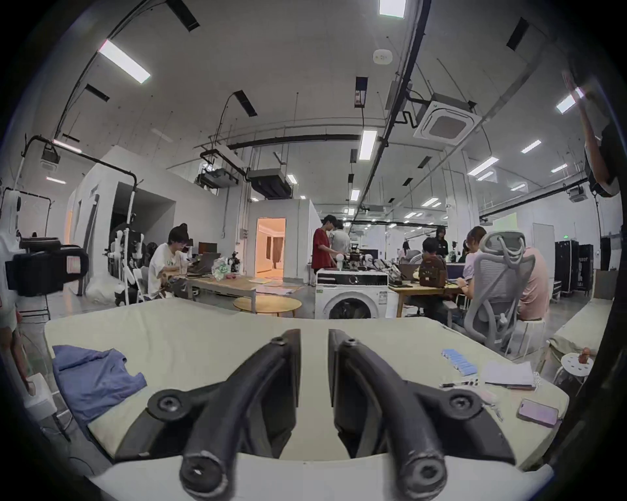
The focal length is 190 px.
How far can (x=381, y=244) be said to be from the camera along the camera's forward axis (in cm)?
767.7

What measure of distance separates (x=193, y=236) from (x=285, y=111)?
464.7cm

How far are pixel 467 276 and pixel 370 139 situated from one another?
10.895 feet

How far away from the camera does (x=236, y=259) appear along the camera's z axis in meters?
3.865

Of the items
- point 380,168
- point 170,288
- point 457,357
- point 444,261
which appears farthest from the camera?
point 380,168

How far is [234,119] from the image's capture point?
15.246ft

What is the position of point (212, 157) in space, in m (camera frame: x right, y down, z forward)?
(-3.232, -2.989, 4.910)

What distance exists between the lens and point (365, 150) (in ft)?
12.121

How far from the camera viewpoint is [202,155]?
402.2cm

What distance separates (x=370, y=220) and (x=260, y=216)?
4.687 meters

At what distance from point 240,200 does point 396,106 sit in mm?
5503

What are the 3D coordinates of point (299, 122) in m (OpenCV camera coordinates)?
(-0.426, -4.042, 4.920)

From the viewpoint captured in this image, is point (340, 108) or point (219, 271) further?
point (340, 108)

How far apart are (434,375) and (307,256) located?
6.012 m

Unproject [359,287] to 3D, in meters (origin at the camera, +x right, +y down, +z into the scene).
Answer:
(0.360, 0.286, 1.412)

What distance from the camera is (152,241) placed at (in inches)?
158.85

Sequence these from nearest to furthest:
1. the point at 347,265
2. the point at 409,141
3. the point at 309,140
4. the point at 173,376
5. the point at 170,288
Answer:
the point at 173,376, the point at 170,288, the point at 347,265, the point at 309,140, the point at 409,141

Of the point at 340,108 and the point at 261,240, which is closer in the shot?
the point at 340,108

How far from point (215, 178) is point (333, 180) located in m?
5.224

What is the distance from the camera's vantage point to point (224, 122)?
4.720 m

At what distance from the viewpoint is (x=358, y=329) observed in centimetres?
94.3

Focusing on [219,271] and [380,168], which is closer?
[219,271]

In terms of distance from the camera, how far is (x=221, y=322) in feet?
2.983
